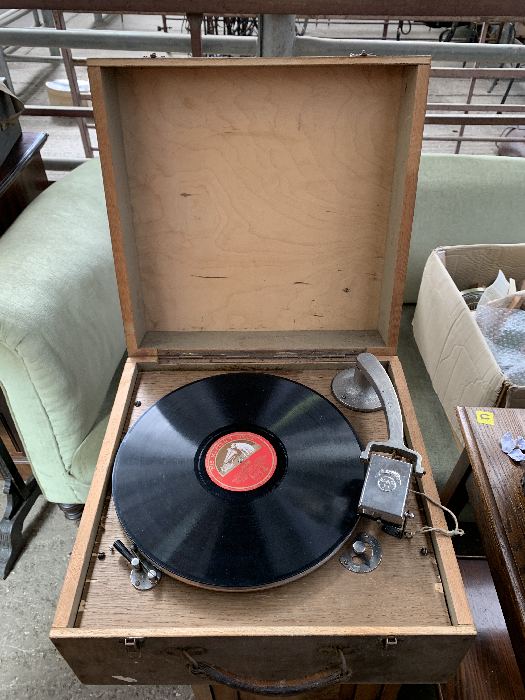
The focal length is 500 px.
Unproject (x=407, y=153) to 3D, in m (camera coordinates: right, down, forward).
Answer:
(0.26, -0.36, 0.91)

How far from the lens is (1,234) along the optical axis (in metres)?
1.58

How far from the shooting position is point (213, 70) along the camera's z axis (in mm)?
926

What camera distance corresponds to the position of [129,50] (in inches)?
69.7

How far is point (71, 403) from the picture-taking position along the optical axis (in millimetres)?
1352

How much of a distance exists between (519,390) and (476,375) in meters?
0.14

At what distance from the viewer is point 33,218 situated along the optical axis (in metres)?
1.58

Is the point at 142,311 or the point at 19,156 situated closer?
the point at 142,311

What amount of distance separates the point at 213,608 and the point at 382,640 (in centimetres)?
23

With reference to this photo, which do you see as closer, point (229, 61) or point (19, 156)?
point (229, 61)

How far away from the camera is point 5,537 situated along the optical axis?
5.27ft

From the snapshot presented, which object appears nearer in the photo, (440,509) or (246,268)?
(440,509)

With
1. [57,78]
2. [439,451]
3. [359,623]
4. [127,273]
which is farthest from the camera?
[57,78]

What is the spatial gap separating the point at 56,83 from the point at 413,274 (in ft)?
13.1

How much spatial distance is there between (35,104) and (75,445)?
5.81 m

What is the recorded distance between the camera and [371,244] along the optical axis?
1.09 m

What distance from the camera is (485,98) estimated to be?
5.88 meters

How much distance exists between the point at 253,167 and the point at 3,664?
146 centimetres

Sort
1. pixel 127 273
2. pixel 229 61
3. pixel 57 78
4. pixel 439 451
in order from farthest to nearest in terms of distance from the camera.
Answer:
pixel 57 78 → pixel 439 451 → pixel 127 273 → pixel 229 61

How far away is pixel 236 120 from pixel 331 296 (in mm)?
421

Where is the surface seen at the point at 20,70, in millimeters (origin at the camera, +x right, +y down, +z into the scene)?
(-3156, -3644, 6566)

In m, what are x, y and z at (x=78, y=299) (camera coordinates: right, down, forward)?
(-0.53, -0.14, 1.45)

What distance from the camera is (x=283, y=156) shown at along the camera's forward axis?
3.31ft
